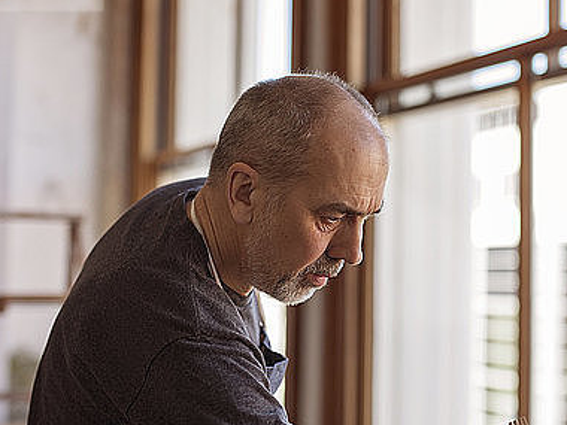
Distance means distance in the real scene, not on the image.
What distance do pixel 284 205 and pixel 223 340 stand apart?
23 cm

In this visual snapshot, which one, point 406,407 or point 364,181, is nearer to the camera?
point 364,181

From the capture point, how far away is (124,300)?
5.33ft

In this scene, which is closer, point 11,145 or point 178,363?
point 178,363

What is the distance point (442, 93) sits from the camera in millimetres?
3127

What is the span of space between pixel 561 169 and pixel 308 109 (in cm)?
1593

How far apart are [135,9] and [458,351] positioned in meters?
2.77

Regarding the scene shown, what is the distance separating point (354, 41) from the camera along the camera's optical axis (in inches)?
139

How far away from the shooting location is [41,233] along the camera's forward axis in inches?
205

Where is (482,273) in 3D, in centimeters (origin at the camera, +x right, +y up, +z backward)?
(63, -19, -366)

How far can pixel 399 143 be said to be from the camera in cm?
356

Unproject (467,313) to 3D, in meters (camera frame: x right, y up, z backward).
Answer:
(0.53, -0.29, -3.32)

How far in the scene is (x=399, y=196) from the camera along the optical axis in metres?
3.52

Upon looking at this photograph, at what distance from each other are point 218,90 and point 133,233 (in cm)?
313

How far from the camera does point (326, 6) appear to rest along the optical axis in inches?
144

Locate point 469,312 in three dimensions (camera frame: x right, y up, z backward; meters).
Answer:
(0.54, -0.29, -3.33)

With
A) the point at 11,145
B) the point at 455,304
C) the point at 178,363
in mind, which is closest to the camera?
the point at 178,363

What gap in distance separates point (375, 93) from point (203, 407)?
2.03 m

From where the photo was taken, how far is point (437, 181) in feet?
11.1

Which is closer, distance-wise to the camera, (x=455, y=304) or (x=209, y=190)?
(x=209, y=190)

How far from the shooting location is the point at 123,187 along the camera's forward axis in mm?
5406

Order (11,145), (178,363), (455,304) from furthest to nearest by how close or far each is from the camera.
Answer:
(11,145), (455,304), (178,363)

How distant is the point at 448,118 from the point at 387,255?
481 millimetres
